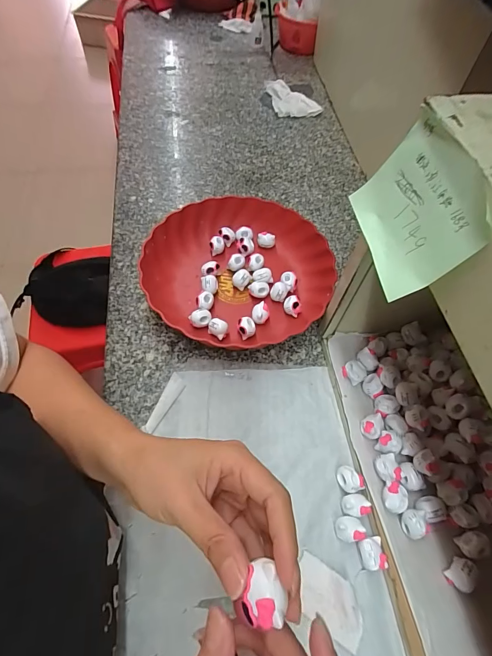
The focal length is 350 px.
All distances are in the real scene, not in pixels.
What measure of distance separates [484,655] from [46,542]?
1.126ft

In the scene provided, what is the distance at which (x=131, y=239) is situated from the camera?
0.522m

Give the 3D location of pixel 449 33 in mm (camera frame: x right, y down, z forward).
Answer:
(308, -445, 522)

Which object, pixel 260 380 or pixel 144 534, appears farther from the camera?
pixel 260 380

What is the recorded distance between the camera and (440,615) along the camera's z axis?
28.8cm

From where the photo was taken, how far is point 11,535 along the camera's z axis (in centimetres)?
17.5

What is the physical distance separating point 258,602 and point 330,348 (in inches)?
11.39

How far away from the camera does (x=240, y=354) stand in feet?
1.389

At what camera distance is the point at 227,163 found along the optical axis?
0.634m

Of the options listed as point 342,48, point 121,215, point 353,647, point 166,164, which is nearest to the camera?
point 353,647

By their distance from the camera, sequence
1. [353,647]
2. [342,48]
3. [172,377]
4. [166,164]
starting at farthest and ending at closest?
[342,48], [166,164], [172,377], [353,647]

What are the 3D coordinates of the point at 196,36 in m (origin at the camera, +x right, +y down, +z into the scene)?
(-0.134, -0.789, 0.934)

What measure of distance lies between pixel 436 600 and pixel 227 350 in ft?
0.997

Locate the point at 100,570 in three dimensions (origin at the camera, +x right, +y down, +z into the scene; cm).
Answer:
(-10.1, 16.7, 23.8)

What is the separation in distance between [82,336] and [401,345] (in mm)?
610

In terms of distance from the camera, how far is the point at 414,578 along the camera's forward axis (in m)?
0.298

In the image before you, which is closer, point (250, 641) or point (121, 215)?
point (250, 641)

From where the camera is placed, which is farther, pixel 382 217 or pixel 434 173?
pixel 382 217

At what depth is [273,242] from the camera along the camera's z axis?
1.665 feet

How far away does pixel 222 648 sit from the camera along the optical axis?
15.4 cm

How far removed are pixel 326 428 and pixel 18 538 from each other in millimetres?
286

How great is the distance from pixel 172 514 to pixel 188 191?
0.527m

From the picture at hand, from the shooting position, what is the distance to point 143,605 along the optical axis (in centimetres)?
28.8
